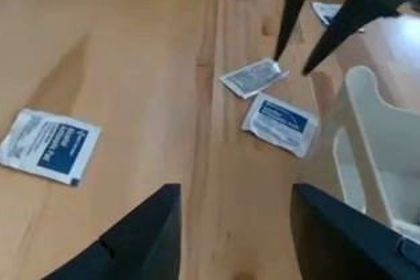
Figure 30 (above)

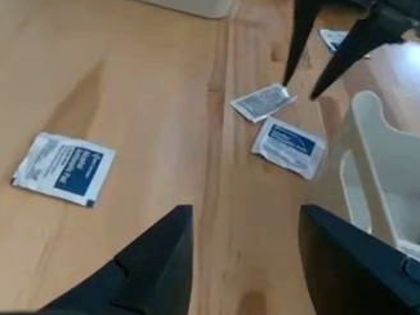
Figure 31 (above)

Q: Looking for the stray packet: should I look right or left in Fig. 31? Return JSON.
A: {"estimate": "left"}
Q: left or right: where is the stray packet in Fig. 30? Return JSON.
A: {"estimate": "left"}
